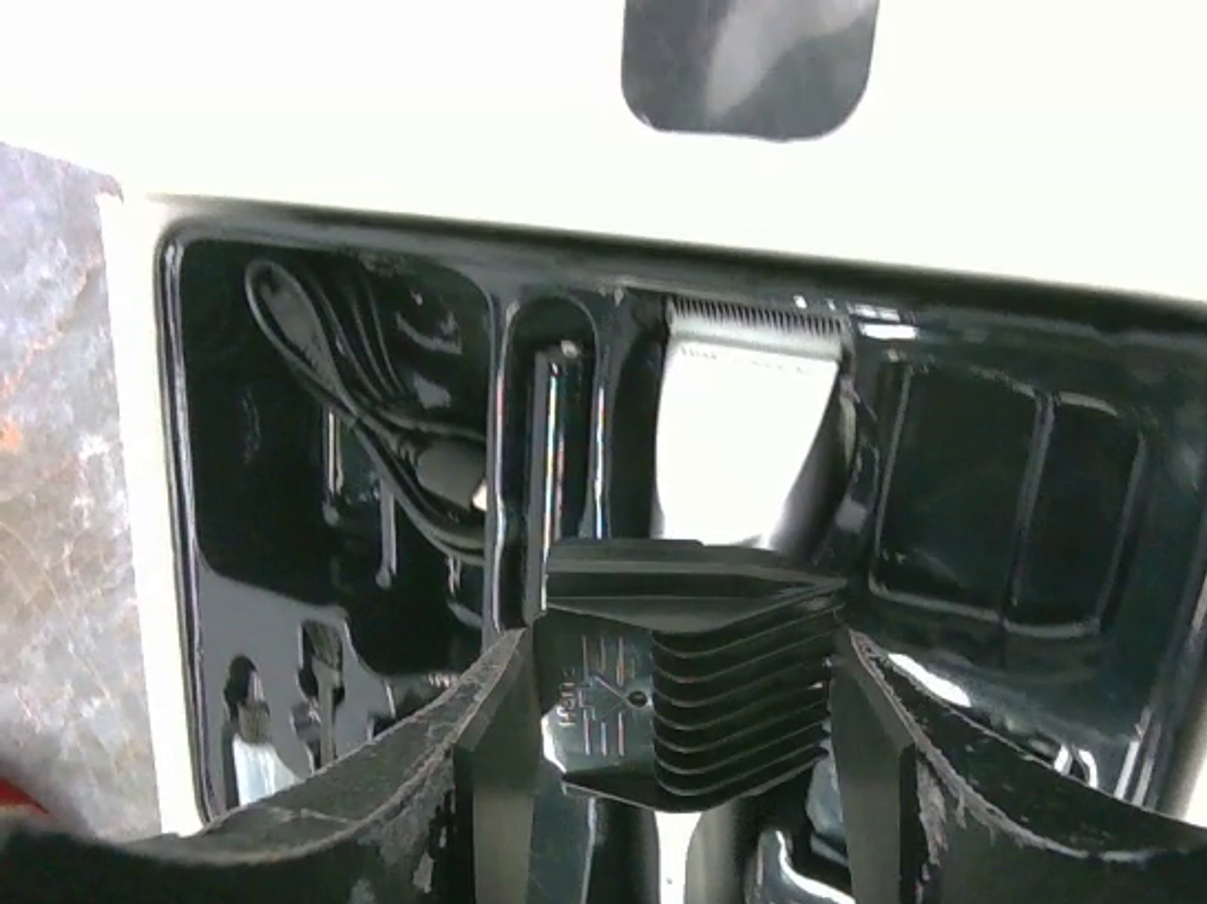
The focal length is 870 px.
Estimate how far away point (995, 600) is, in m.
0.164
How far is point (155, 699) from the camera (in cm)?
26.2
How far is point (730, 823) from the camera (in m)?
0.200
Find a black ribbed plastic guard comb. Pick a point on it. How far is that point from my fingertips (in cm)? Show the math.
Where the fingertips would meet: at (692, 653), depth ≈ 14.9 cm
Black ribbed plastic guard comb: at (739, 624), depth ≈ 14.0 cm
Ahead = object depth - fingertip depth = 14.0 - 14.9 = -0.9 cm
Right of the fingertips ≈ 0.8 cm
Down from the fingertips ≈ -0.6 cm
Total distance = √(ahead² + right² + down²) = √((-0.9)² + 0.8² + (-0.6)²) = 1.3 cm
